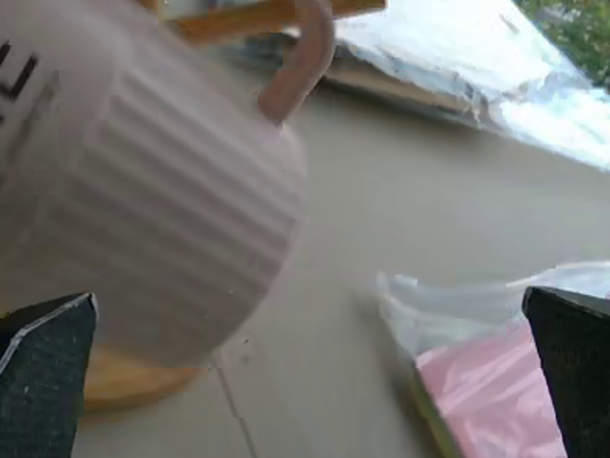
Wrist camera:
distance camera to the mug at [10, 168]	11.5 cm
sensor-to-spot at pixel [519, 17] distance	47.8 cm
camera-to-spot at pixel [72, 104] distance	11.7 cm
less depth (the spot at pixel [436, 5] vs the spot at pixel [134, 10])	the spot at pixel [134, 10]
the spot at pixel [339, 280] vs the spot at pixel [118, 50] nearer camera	the spot at pixel [118, 50]
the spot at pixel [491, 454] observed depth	23.1 cm
